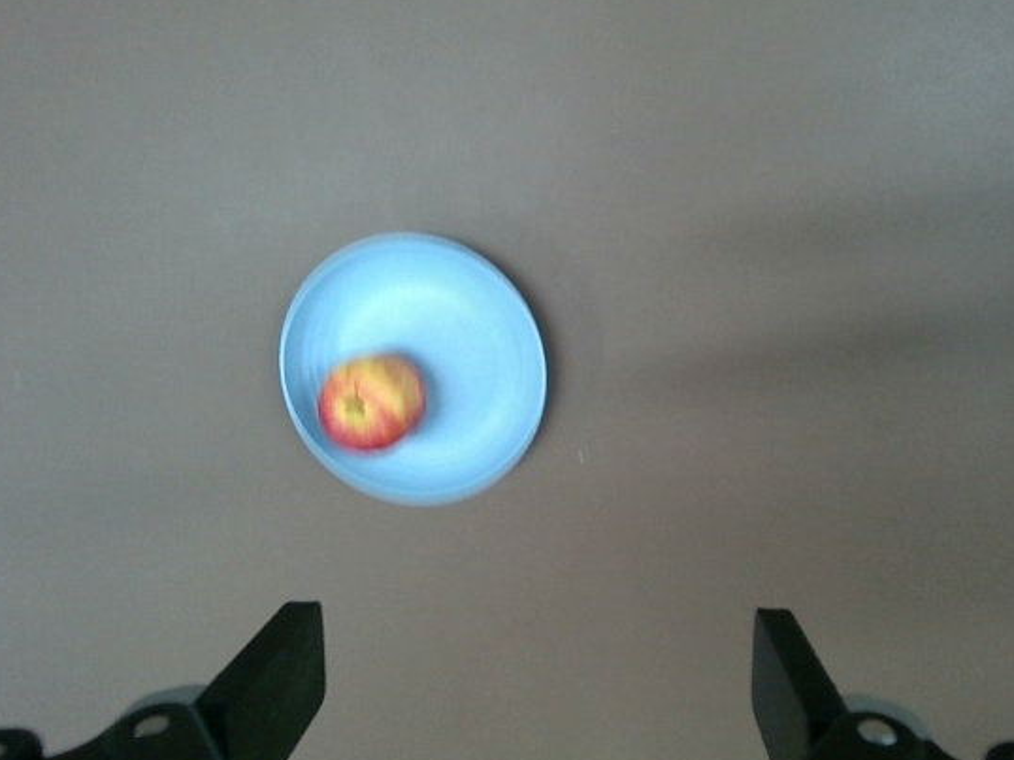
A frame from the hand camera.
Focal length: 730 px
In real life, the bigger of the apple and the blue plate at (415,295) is the blue plate.
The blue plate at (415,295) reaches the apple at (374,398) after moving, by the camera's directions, 1.9 cm left, 7.6 cm down and 4.1 cm back.
